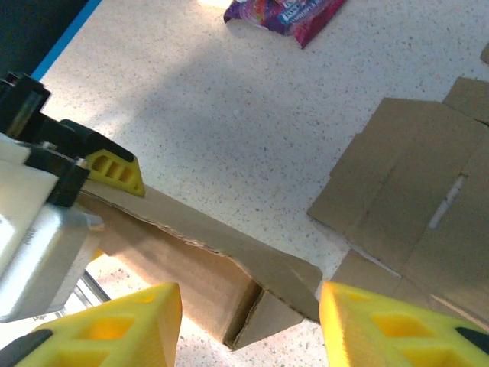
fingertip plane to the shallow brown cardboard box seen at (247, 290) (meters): 0.04
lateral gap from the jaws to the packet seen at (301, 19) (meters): right by 0.07
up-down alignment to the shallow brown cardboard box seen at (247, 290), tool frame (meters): down by 0.03
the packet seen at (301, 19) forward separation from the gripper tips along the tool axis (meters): 0.35
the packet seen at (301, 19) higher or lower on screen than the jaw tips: higher
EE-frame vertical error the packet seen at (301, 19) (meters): up by 0.10
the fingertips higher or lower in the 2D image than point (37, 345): higher
